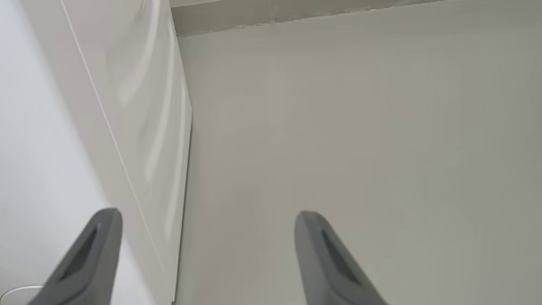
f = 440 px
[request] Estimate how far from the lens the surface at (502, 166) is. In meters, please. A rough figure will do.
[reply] about 0.63 m
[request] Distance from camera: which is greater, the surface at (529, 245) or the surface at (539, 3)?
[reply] the surface at (539, 3)
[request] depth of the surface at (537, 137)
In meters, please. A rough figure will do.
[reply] about 0.67 m
